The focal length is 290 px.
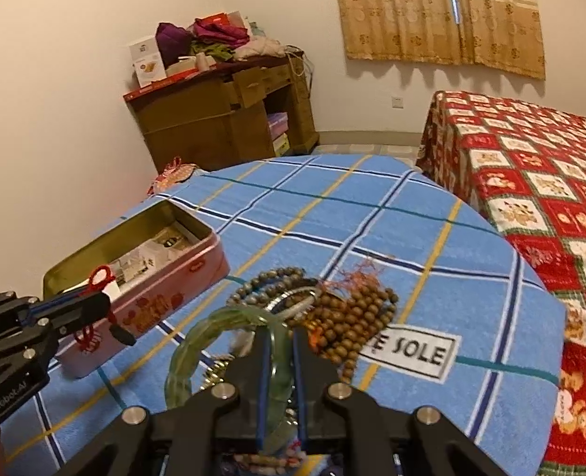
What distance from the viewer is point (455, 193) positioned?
65.0 cm

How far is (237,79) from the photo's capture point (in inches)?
42.31

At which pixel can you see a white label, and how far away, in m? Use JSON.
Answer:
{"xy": [413, 353], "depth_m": 0.171}

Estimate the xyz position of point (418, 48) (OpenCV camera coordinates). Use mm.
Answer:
(865, -1308, 1525)

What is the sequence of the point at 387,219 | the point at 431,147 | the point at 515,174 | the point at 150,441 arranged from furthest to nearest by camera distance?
the point at 431,147
the point at 515,174
the point at 387,219
the point at 150,441

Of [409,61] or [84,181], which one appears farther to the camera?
[409,61]

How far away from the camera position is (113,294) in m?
0.28

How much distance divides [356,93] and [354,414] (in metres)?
2.27

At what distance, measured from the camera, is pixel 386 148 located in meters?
2.06

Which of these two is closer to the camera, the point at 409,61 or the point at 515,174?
the point at 515,174

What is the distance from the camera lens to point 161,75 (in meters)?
1.16

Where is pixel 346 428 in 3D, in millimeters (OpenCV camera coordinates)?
(15, 50, 63)

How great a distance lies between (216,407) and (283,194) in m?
0.33

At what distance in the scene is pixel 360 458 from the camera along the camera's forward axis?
50 mm

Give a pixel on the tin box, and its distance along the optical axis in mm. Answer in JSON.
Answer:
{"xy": [173, 283], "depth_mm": 241}

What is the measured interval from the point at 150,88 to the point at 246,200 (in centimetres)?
115.9

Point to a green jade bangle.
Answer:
(191, 345)

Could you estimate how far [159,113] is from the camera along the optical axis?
1239mm

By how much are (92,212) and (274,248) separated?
1.23 metres

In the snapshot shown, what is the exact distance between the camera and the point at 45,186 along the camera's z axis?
0.86 meters
